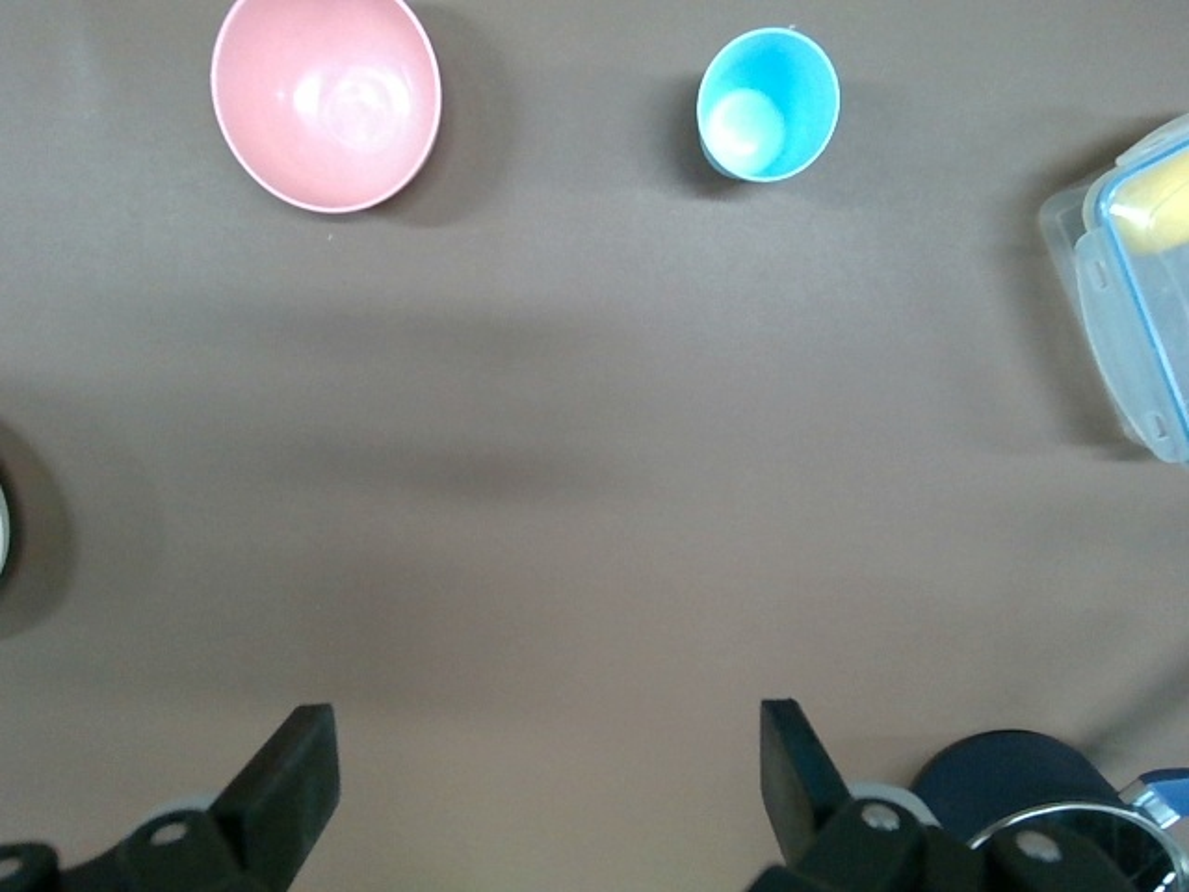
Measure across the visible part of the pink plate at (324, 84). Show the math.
Actual size ~ 13.2 cm
Edges: (214, 106), (441, 106)
Size in the image = 441 - 214 = 227 px
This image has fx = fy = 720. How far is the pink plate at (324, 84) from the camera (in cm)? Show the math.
Distance = focal length * actual size / size in the image = 720 * 13.2 / 227 = 41.9 cm
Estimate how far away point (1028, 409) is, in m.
0.50
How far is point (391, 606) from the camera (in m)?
0.55
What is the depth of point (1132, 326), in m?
0.42
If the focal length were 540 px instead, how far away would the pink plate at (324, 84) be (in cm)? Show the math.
Distance = focal length * actual size / size in the image = 540 * 13.2 / 227 = 31.4 cm
